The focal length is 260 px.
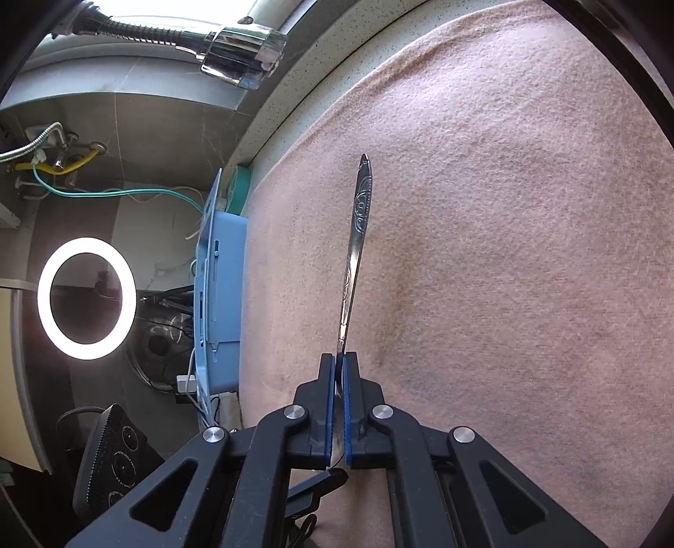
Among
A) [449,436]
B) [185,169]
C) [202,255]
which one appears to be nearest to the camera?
[449,436]

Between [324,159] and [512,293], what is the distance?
0.165 m

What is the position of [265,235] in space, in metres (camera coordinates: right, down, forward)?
(-0.078, -0.061, 0.264)

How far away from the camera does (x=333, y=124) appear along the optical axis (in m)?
0.170

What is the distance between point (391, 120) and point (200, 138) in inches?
18.51

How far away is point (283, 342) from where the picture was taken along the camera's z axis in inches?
8.53

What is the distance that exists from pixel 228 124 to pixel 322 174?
0.354 m

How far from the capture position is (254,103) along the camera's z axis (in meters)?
0.334

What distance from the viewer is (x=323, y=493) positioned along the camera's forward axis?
0.377ft

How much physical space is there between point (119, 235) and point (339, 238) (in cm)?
66.9

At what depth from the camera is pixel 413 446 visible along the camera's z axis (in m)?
0.063

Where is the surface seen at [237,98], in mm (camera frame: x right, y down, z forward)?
(-182, -350, 346)

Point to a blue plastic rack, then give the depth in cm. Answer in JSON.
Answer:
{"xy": [219, 295], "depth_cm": 31.3}

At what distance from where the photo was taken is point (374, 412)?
8.0 cm

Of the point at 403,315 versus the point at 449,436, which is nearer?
the point at 449,436

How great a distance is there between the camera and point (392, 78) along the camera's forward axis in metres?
0.118

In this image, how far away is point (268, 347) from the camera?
24.3 cm

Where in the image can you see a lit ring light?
[86, 297]

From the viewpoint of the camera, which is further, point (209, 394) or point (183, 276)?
point (183, 276)
